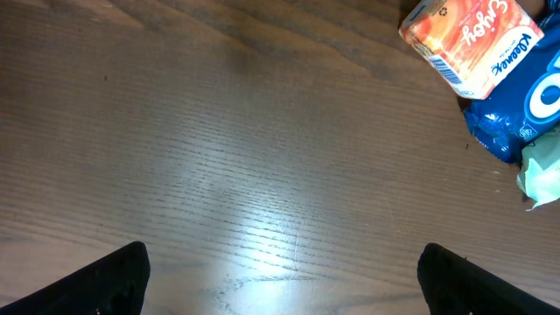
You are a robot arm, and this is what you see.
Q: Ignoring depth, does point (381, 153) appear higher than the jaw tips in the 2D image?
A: Yep
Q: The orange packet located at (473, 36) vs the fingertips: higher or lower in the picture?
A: Higher
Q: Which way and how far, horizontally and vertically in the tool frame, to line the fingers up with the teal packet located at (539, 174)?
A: Right 18.5 centimetres; down 2.7 centimetres
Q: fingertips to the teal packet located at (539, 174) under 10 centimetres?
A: Nope
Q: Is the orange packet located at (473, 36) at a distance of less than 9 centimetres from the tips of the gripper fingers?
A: Nope
